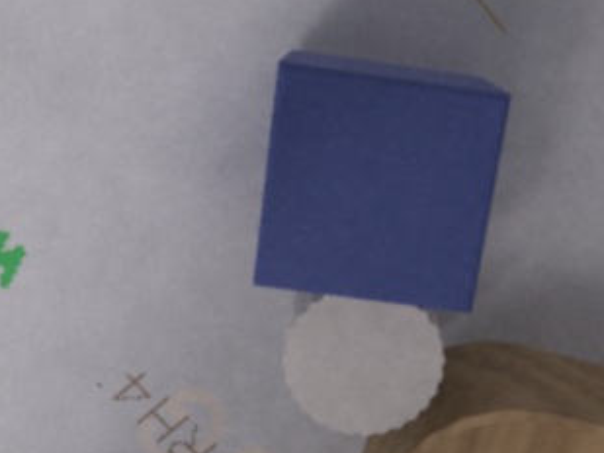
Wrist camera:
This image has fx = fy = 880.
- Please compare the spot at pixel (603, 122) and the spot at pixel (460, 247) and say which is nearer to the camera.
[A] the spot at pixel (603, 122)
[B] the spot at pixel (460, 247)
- [B] the spot at pixel (460, 247)
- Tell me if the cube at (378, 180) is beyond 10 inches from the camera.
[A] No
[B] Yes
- [A] No
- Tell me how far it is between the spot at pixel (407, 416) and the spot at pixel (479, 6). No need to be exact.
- 3 inches
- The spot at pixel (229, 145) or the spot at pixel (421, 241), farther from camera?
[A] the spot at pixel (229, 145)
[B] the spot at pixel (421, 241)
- [A] the spot at pixel (229, 145)
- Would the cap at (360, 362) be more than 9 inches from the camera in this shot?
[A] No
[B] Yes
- [A] No
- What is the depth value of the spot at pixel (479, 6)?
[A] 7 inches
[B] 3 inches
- [A] 7 inches
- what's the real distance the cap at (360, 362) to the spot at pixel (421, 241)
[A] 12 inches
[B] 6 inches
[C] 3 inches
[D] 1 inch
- [D] 1 inch
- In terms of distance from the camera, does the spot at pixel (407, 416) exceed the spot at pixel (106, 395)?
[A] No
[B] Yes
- [A] No
